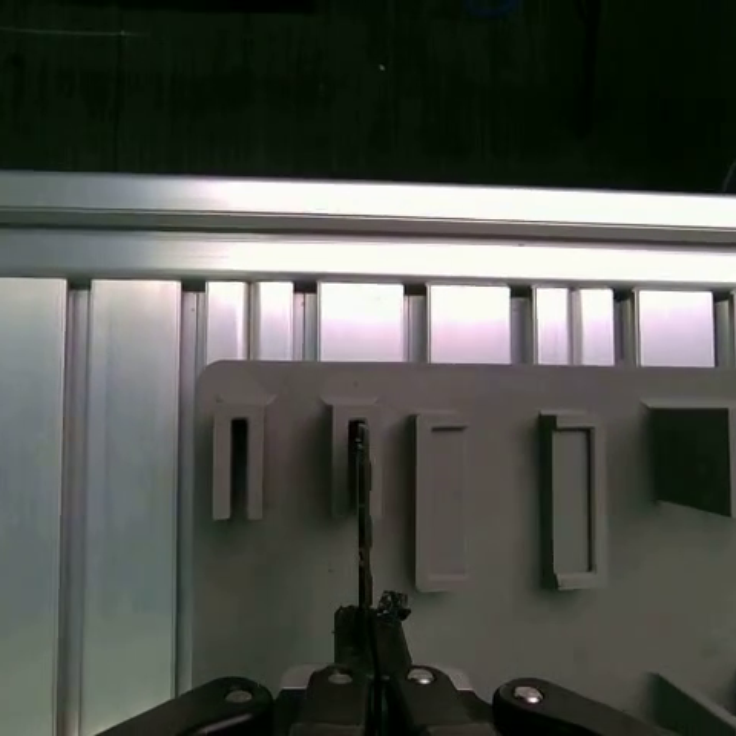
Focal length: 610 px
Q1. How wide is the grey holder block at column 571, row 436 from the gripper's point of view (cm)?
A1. 2.1 centimetres

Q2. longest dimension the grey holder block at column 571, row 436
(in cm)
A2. 5.8 centimetres

